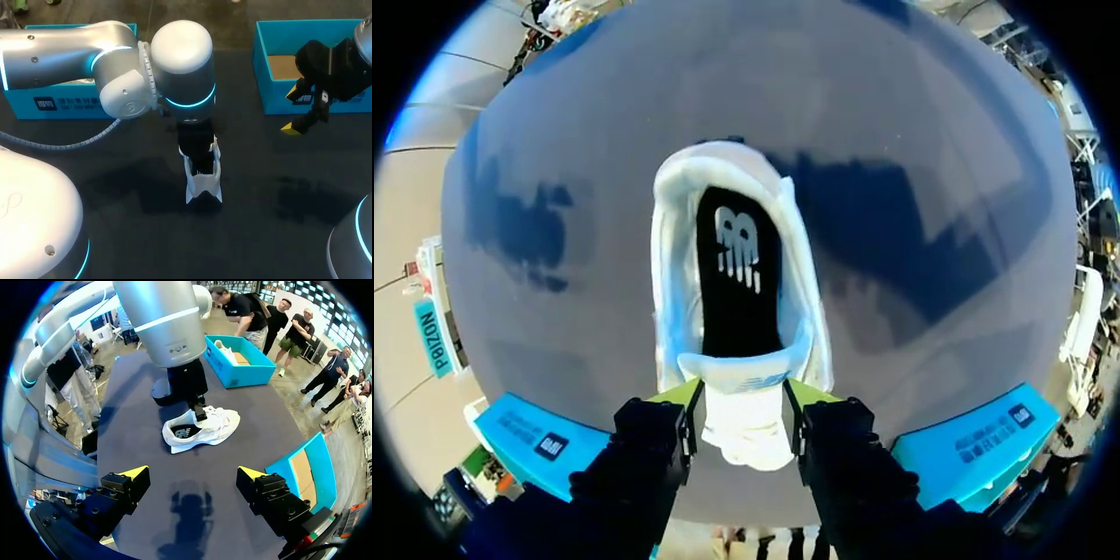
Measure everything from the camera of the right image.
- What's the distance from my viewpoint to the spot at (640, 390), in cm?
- 25.7 centimeters
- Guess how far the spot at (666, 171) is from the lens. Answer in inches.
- 3.3 inches
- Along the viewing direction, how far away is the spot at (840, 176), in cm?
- 18.3 centimeters
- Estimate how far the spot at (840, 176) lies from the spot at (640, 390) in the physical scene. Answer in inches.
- 12.1 inches
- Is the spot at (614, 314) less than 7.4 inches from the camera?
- no
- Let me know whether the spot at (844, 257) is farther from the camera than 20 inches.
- no
